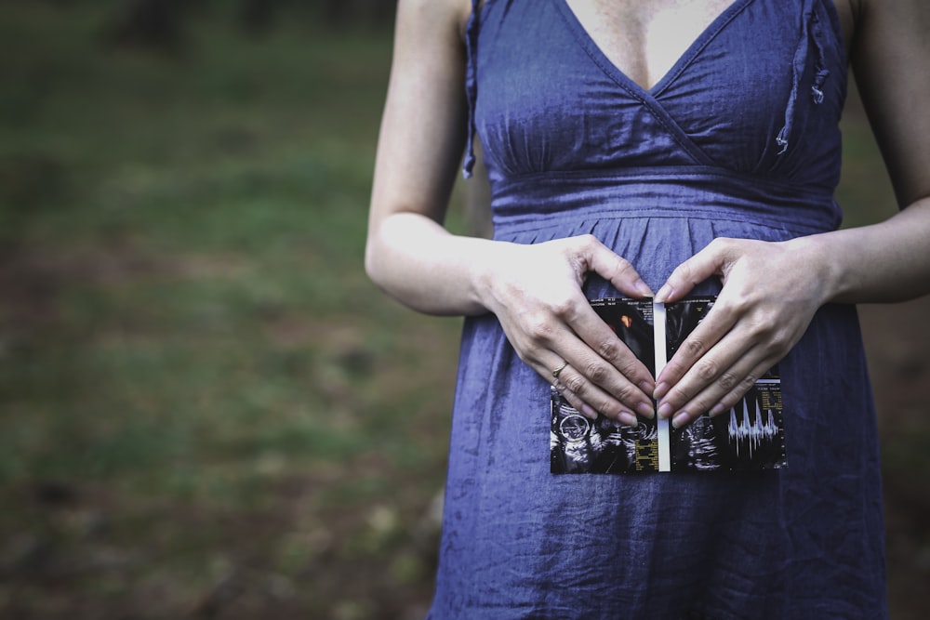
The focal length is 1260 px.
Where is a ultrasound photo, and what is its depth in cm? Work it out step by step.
Location: (684, 443)
Edge pixels: (551, 399), (782, 421)
Size in pixels = √((782 - 551)² + (421 - 399)²) = 232 px
True size ≈ 16.0 cm
Distance from the camera = focal length · true size / size in pixels = 1260 · 16.0 / 232 = 86.9 cm
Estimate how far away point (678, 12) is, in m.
0.926
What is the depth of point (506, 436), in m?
0.916
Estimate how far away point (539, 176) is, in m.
0.941
